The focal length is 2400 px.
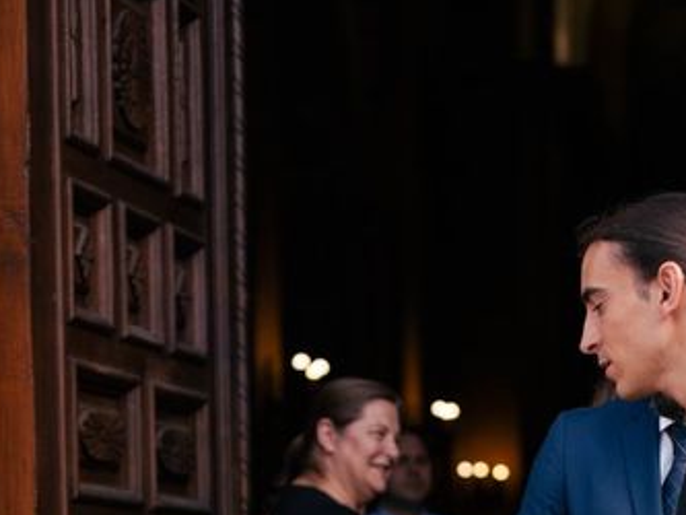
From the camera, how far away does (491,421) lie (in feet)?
68.2

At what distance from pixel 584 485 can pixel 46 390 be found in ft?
4.17

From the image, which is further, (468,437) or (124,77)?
(468,437)

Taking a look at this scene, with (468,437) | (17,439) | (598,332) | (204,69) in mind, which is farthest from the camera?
(468,437)

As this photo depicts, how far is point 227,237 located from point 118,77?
707 millimetres

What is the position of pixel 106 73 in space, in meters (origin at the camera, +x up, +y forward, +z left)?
(0.45, 5.85, 0.57)

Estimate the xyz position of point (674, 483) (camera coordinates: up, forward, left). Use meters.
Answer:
(-0.45, 4.72, -0.66)

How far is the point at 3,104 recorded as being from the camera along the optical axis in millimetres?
5315

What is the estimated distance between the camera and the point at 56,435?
17.6 feet

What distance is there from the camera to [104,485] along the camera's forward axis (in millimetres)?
5679

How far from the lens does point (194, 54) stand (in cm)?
649

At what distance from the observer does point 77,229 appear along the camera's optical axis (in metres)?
5.64

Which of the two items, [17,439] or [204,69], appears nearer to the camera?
[17,439]

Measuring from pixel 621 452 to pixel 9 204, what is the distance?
147 cm

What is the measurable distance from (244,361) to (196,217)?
1.39 feet

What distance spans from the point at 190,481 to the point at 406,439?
10.7ft

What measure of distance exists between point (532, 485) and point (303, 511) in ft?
6.70

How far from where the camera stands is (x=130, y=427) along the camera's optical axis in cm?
587

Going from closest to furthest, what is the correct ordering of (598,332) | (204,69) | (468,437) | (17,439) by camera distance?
(598,332)
(17,439)
(204,69)
(468,437)

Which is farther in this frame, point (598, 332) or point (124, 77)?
point (124, 77)

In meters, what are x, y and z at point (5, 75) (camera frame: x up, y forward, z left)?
(0.40, 5.32, 0.74)

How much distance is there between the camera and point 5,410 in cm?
525

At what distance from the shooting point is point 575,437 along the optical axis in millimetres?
4855
